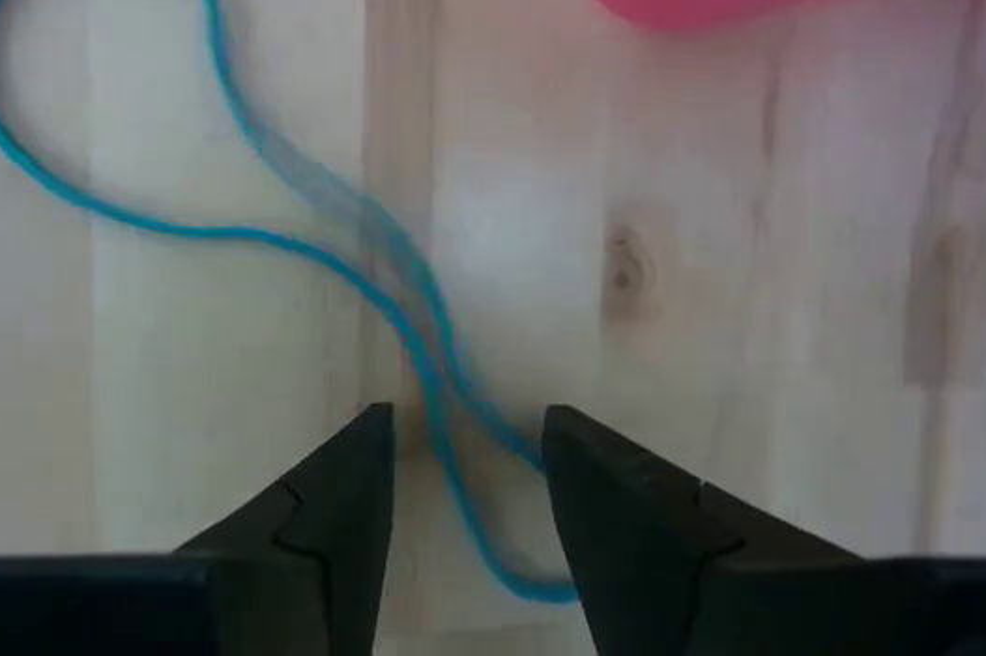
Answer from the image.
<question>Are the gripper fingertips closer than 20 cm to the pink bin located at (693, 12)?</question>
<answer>yes</answer>
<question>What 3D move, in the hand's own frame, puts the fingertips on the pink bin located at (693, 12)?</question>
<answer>4.1 cm right, then 7.2 cm up, then 2.8 cm forward</answer>
